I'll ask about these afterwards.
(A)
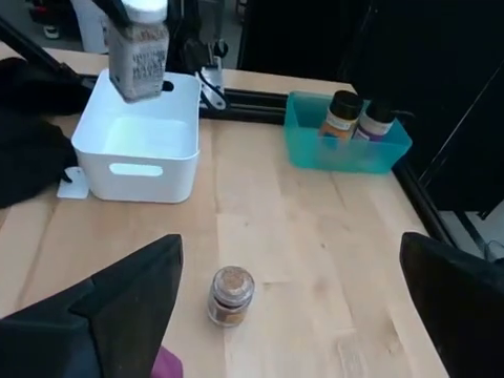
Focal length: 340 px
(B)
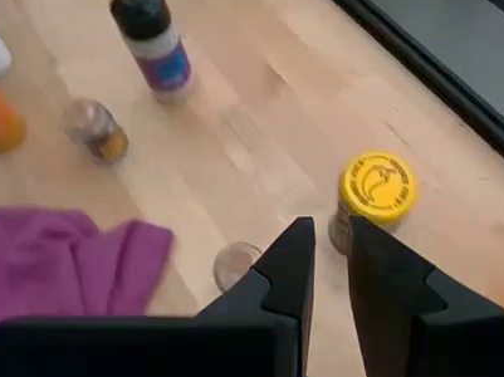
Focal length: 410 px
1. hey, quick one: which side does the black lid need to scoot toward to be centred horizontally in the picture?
right
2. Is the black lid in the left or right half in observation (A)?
right
